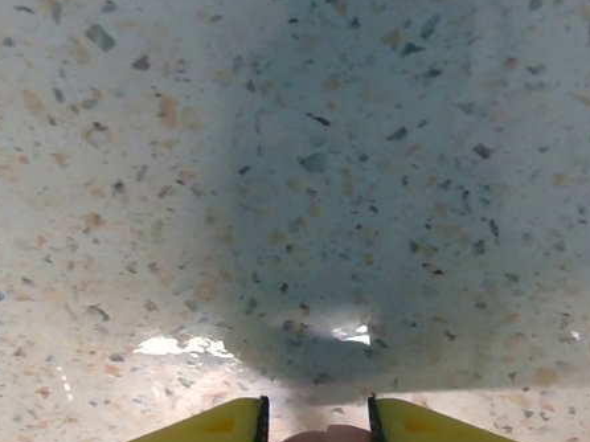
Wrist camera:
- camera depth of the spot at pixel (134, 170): 0.09 m
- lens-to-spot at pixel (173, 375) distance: 0.11 m
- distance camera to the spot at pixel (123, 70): 0.09 m
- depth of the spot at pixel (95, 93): 0.09 m
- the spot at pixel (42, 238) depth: 0.10 m
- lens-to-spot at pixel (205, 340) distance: 0.10 m
